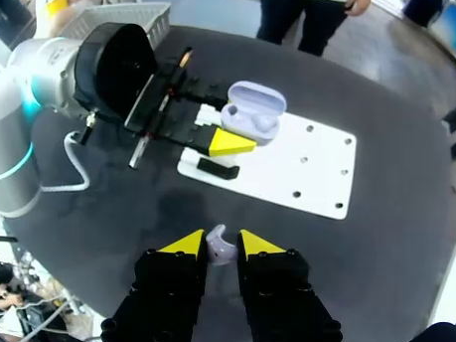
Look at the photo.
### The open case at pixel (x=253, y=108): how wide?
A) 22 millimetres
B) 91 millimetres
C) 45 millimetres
C) 45 millimetres

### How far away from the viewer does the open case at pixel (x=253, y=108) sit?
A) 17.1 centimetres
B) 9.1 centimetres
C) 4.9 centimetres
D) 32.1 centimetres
A) 17.1 centimetres

